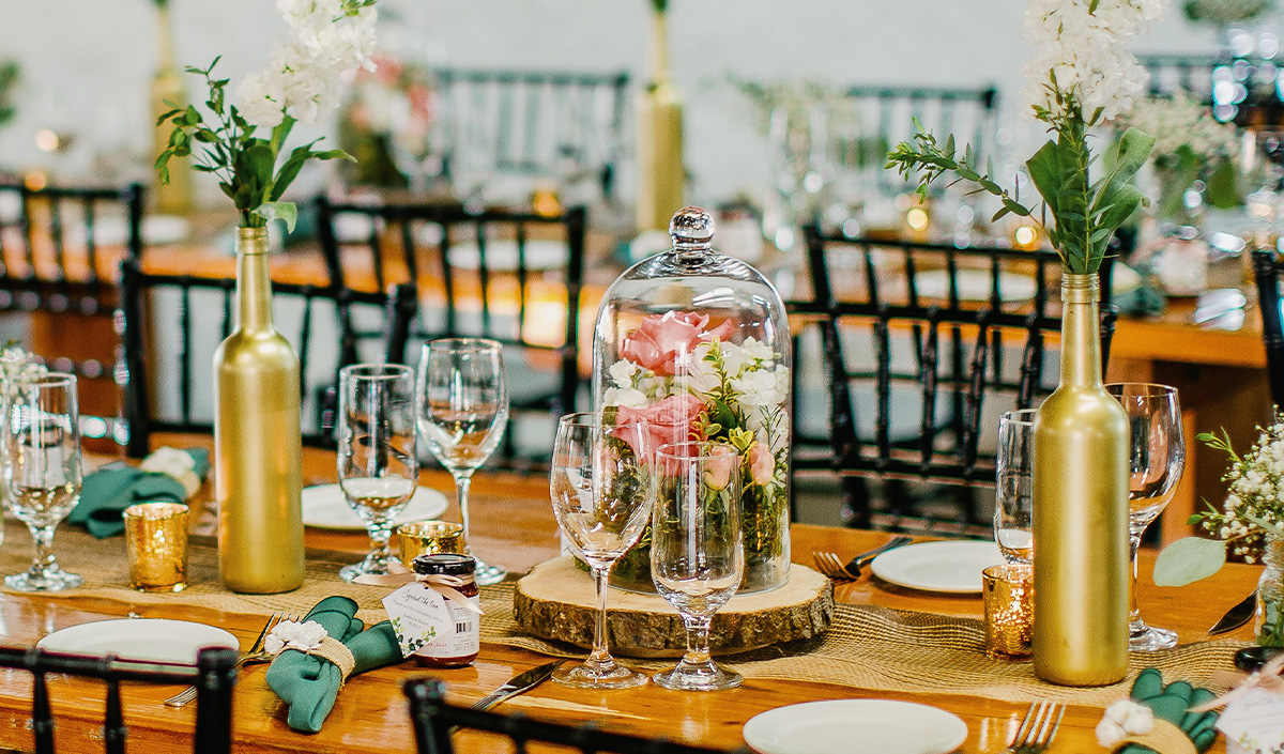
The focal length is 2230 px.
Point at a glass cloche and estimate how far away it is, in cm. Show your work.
Location: (701, 380)
Endpoints: (674, 218), (755, 587)
Apparent span = sqrt((755 - 674)^2 + (587 - 218)^2) = 378 px
True span ≈ 30.1 cm
Depth = focal length * true span / apparent span = 2230 * 30.1 / 378 = 177.6 cm
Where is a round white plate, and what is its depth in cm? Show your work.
Location: (139, 639)
Endpoints: (39, 642), (239, 644)
Apparent span = sqrt((239 - 39)^2 + (644 - 642)^2) = 200 px
True span ≈ 15.8 cm
Depth = focal length * true span / apparent span = 2230 * 15.8 / 200 = 176.2 cm
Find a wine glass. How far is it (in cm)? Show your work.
Location: (599, 521)
Endpoints: (597, 416), (602, 688)
Apparent span = sqrt((602 - 597)^2 + (688 - 416)^2) = 272 px
True span ≈ 20.4 cm
Depth = focal length * true span / apparent span = 2230 * 20.4 / 272 = 167.2 cm
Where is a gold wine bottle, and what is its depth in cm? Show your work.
Location: (1080, 511)
Endpoints: (1080, 277), (1080, 685)
Apparent span = 685 - 277 = 408 px
True span ≈ 29.7 cm
Depth = focal length * true span / apparent span = 2230 * 29.7 / 408 = 162.3 cm
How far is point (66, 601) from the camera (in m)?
1.880
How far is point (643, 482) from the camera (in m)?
1.660
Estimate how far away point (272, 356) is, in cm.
185.8
